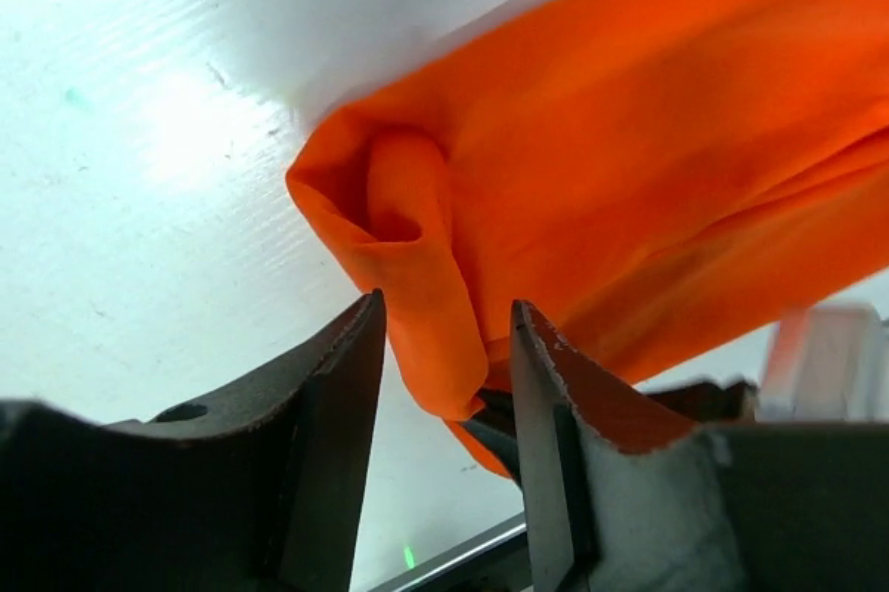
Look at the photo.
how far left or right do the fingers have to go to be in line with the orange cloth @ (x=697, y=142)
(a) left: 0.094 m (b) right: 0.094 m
b
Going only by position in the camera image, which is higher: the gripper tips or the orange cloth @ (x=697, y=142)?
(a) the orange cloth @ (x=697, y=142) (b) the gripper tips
a
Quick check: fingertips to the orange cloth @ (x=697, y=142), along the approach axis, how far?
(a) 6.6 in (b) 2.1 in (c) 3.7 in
c
